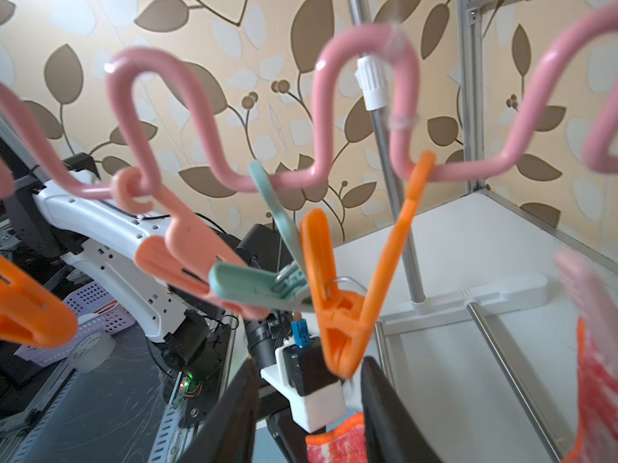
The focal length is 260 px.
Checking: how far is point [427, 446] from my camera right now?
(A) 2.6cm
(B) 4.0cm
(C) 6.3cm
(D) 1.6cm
C
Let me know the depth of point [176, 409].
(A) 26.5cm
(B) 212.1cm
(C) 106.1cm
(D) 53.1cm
D
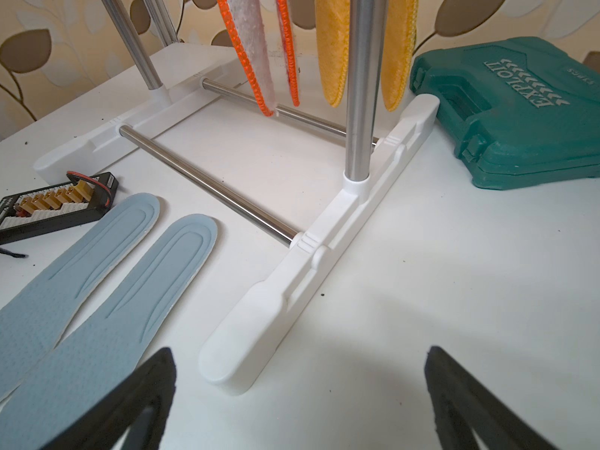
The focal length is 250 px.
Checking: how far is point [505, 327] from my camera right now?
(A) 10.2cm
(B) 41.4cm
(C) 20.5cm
C
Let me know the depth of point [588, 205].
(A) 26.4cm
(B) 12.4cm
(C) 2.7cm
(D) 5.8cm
A
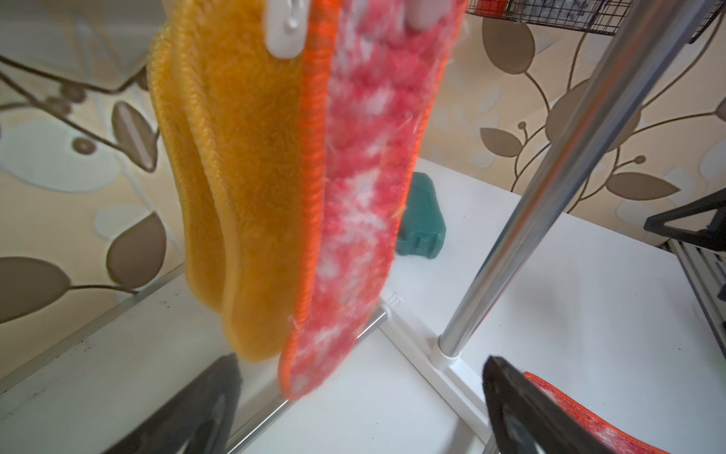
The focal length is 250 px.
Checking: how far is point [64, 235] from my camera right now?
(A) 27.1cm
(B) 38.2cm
A
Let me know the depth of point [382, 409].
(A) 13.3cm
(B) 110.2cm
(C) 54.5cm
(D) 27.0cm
D
